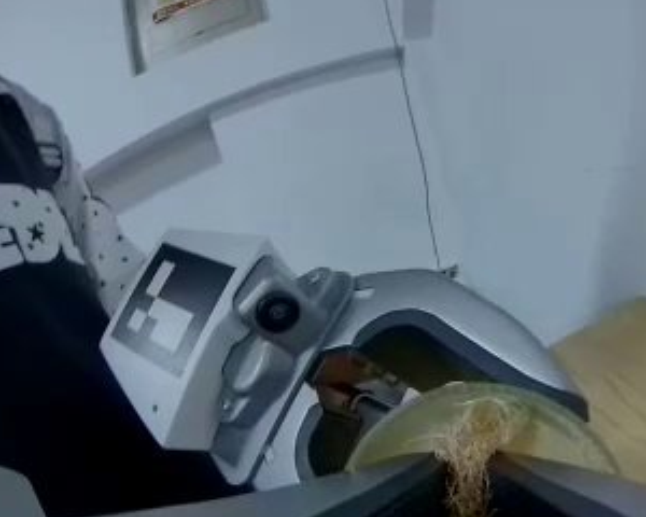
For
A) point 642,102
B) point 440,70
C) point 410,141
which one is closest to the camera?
point 642,102

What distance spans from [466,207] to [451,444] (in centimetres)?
115.9

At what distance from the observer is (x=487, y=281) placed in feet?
3.72

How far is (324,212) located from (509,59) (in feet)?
2.58

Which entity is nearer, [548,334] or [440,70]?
[548,334]

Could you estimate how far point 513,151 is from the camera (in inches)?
28.42

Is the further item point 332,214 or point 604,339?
point 332,214

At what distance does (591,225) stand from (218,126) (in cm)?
117.3

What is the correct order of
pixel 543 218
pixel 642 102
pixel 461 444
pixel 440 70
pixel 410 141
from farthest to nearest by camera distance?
pixel 410 141, pixel 440 70, pixel 543 218, pixel 642 102, pixel 461 444

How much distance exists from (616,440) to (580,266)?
1.564 feet

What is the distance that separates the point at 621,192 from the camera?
410 mm

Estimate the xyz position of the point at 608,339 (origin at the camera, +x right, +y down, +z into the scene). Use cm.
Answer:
(44.3, 12.8, 37.1)

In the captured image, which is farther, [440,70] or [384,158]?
[384,158]

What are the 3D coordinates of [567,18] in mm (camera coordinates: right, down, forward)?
(384, -459, 408)

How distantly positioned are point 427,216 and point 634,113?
0.89 metres

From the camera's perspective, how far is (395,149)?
3.833 feet

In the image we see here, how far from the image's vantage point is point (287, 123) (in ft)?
3.82

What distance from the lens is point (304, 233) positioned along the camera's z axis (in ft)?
4.09

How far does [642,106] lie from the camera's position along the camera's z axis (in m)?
0.32

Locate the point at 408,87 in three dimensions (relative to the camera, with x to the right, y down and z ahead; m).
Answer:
(0.266, -0.627, 1.110)

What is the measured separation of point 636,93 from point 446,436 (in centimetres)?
58.0

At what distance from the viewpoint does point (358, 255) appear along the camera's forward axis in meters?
1.26

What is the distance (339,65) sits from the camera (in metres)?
1.10
